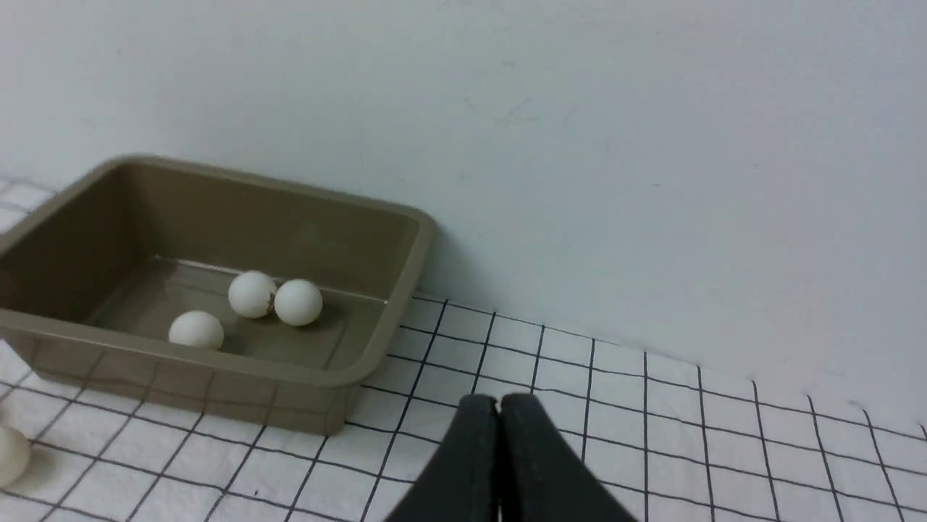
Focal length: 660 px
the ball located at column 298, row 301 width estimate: 3.9 cm.
